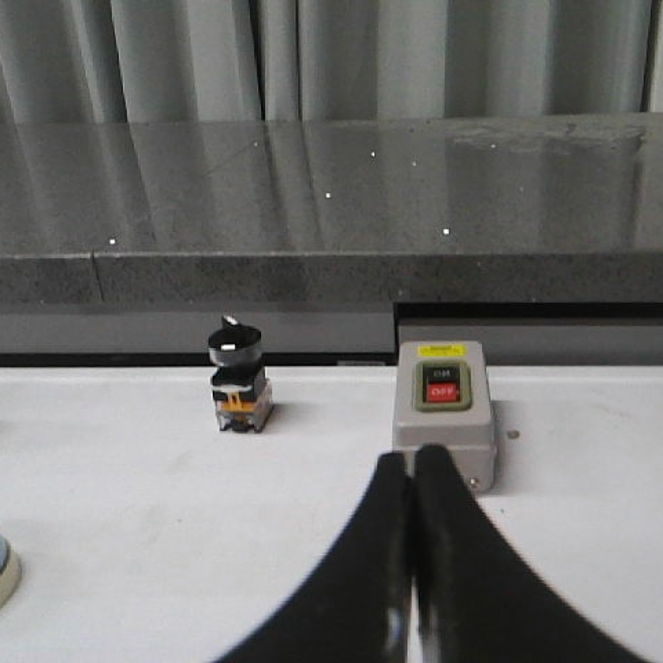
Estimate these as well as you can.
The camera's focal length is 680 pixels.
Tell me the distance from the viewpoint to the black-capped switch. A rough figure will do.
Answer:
448 millimetres.
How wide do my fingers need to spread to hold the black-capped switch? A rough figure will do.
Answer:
36 millimetres.
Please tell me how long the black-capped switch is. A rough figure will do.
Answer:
76 millimetres.
